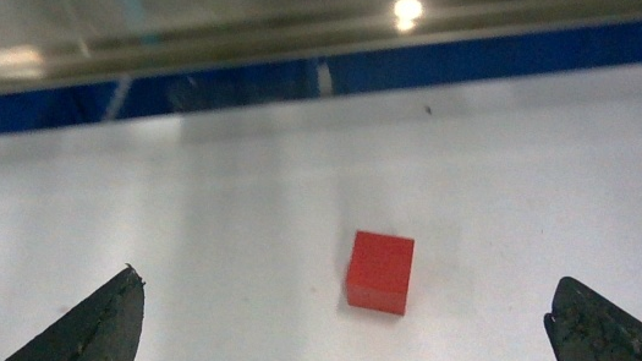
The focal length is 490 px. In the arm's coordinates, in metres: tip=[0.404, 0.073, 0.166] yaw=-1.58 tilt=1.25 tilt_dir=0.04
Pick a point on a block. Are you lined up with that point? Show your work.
Block: at (379, 272)
Where the gripper would land if it went straight down: below the picture
Error right in the picture ≈ 0.010 m
Error up in the picture ≈ 0.097 m
Picture right, in the arm's axes = (cos(yaw), sin(yaw)) = (cos(-1.58), sin(-1.58)) = (-0.009, -1.000)
Picture up, in the arm's axes = (-sin(yaw), cos(yaw)) = (1.000, -0.009)
Move = error right · picture right + error up · picture up = 0.010 · (-0.009, -1.000) + 0.097 · (1.000, -0.009) = (0.097, -0.011) m
New position = tip + move = (0.404, 0.073) + (0.097, -0.011) = (0.501, 0.062) m
Distance to move = √(0.097² + (-0.011)²) = 0.098 m
Lined up (within 0.02 m)? 0.098 ≥ 0.02, so no
